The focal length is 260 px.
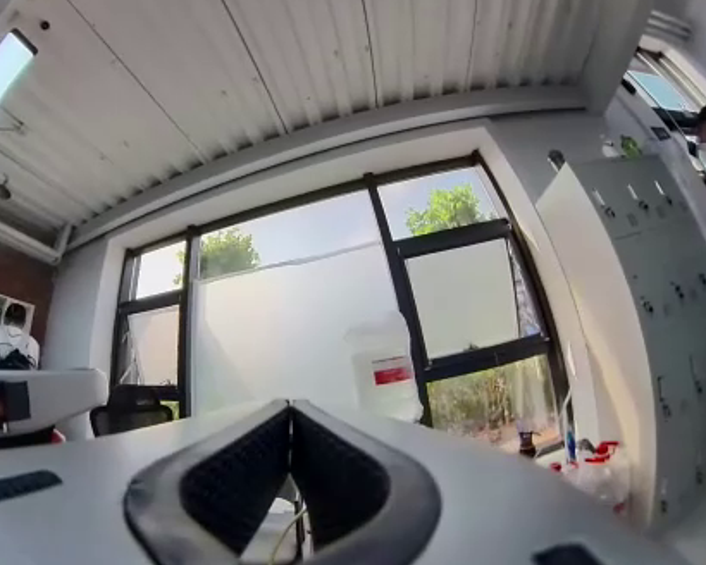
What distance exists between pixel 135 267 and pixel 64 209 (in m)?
1.030

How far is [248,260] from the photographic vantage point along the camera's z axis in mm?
1970

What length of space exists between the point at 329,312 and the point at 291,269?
0.446 metres

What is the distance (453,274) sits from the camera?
173.9 cm

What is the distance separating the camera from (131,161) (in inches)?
57.70

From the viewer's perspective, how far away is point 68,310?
5.453 feet

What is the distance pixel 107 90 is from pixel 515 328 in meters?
3.024

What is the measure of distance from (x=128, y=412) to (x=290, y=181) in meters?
1.943

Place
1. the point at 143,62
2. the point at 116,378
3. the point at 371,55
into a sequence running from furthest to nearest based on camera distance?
the point at 116,378 > the point at 371,55 > the point at 143,62

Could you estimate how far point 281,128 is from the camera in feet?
5.558

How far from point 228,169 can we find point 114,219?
4.459 feet

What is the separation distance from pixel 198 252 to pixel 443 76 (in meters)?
2.437

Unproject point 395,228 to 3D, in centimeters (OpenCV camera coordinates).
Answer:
(31.1, -38.9, 189.1)

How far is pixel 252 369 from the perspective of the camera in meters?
1.709

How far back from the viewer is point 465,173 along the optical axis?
6.456ft

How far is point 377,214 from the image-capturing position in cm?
183.6

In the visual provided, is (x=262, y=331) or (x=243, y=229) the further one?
(x=243, y=229)

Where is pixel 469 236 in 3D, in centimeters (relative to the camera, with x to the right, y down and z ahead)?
(79.4, -30.1, 174.9)

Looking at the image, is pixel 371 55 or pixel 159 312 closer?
pixel 371 55

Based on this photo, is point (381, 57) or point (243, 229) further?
point (243, 229)

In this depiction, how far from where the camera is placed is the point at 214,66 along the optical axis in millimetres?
1104

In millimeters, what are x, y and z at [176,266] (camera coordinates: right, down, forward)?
(-1649, -153, 2062)

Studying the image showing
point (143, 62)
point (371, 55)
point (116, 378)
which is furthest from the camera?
point (116, 378)
